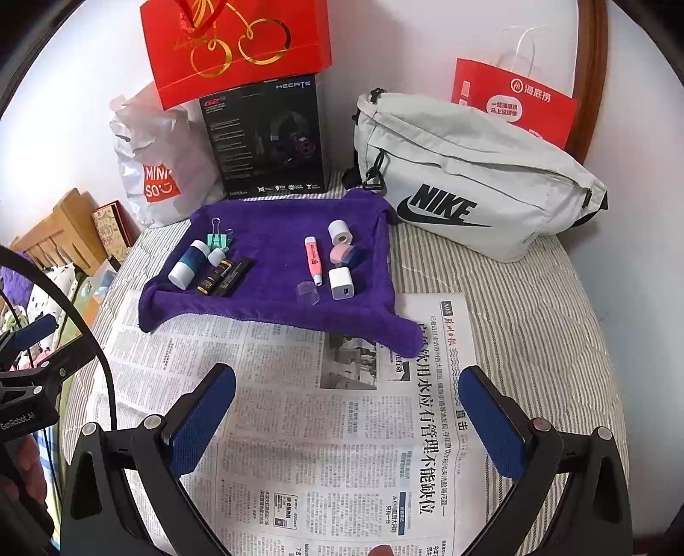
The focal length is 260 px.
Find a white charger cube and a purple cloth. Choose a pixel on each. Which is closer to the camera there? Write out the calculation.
White charger cube: at (340, 276), depth: about 31.4 cm
Purple cloth: at (269, 230), depth: about 41.3 cm
Compare the depths: 31.4 < 41.3
Closer to the camera: white charger cube
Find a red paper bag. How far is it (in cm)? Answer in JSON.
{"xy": [526, 103], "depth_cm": 28.4}
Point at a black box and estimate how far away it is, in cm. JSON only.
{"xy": [264, 128], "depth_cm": 37.1}
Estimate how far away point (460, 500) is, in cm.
17.9
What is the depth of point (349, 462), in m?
0.210
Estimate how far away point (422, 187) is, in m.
0.336
